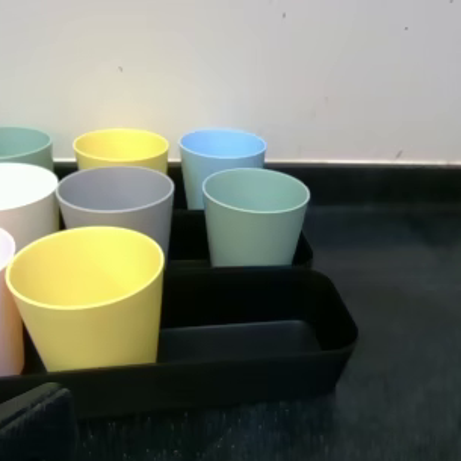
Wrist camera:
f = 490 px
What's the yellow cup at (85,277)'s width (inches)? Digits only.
2.6
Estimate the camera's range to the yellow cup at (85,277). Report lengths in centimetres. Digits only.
28.2
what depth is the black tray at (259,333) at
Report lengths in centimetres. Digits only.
34.0
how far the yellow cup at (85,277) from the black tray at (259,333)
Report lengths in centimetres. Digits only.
12.0
